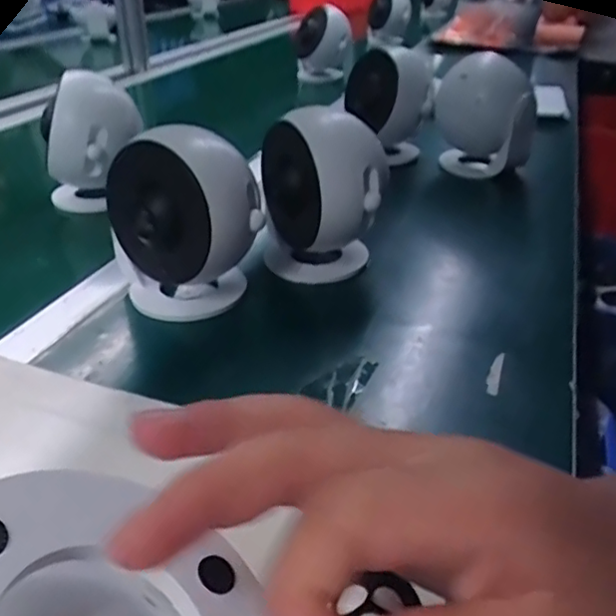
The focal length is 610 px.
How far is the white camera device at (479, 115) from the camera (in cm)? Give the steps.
Edges: (483, 51), (483, 179)
Physical size ~ 15.1 cm
Size in pixels = 179 - 51 = 128 px
Distance = focal length * physical size / size in pixels = 610 * 15.1 / 128 = 72.0 cm
